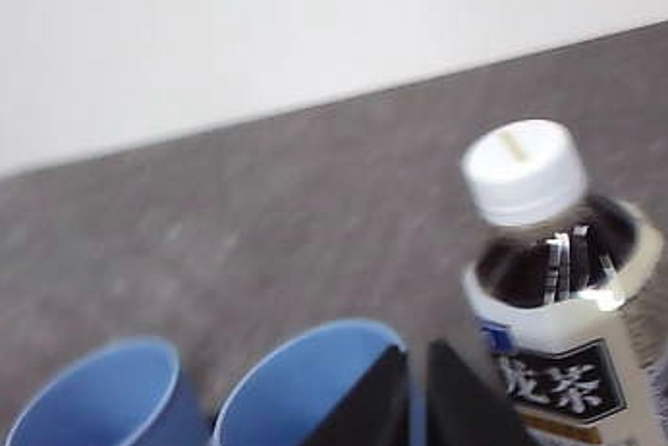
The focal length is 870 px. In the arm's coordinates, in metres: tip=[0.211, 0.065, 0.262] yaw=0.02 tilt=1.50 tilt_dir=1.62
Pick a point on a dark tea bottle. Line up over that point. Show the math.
Dark tea bottle: at (572, 286)
Going straight down, the gripper lands: below the image
Error right in the image: about 0.018 m
Error up in the image: about 0.104 m
Image right, in the arm's axes = (cos(yaw), sin(yaw)) = (cos(0.02), sin(0.02)) = (1.000, 0.020)
Image up, in the arm's axes = (-sin(yaw), cos(yaw)) = (-0.020, 1.000)
Move = error right * image right + error up * image up = 0.018 * (1.000, 0.020) + 0.104 * (-0.020, 1.000) = (0.016, 0.104) m
New position = tip + move = (0.211, 0.065) + (0.016, 0.104) = (0.227, 0.169) m
Distance to move = sqrt(0.016^2 + 0.104^2) = 0.105 m
Lined up before the move (within 0.02 m)? 0.105 >= 0.02, so no
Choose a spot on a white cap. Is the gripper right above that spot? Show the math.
White cap: at (524, 170)
Going straight down, the gripper lands: below the image
Error right in the image: about 0.017 m
Error up in the image: about 0.118 m
Image right, in the arm's axes = (cos(yaw), sin(yaw)) = (cos(0.02), sin(0.02)) = (1.000, 0.020)
Image up, in the arm's axes = (-sin(yaw), cos(yaw)) = (-0.020, 1.000)
Move = error right * image right + error up * image up = 0.017 * (1.000, 0.020) + 0.118 * (-0.020, 1.000) = (0.015, 0.118) m
New position = tip + move = (0.211, 0.065) + (0.015, 0.118) = (0.226, 0.183) m
Distance to move = sqrt(0.015^2 + 0.118^2) = 0.119 m
Lined up (within 0.02 m)? 0.119 >= 0.02, so no
